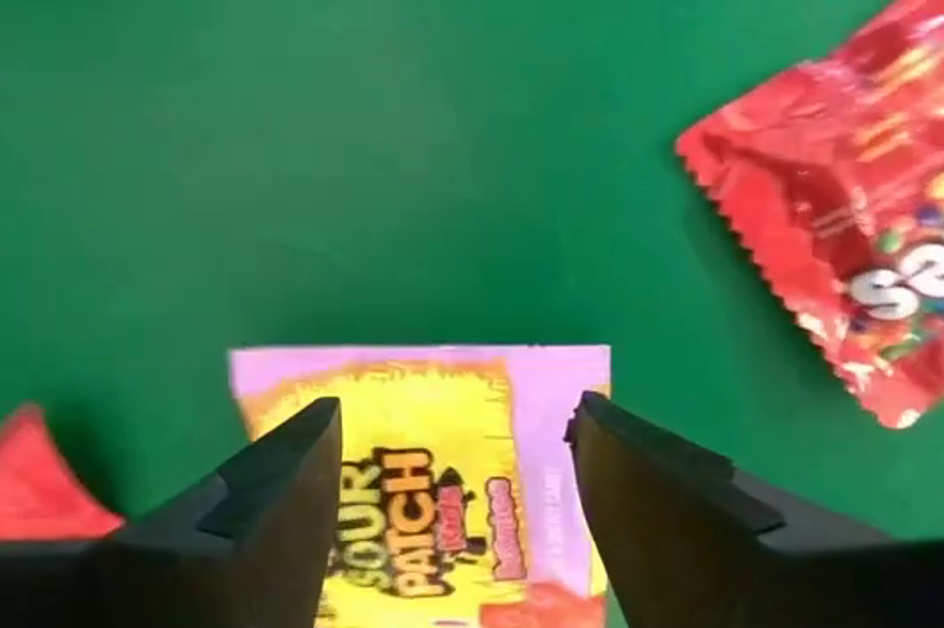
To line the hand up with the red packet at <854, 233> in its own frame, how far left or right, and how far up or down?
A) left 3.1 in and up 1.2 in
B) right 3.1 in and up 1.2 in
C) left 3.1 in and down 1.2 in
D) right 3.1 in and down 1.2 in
B
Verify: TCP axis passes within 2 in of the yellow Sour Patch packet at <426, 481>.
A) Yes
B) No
A
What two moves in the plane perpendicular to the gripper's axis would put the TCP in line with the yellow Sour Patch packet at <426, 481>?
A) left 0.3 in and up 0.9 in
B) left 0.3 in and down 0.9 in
B
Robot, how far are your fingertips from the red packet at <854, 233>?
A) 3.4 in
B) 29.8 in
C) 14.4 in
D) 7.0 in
A
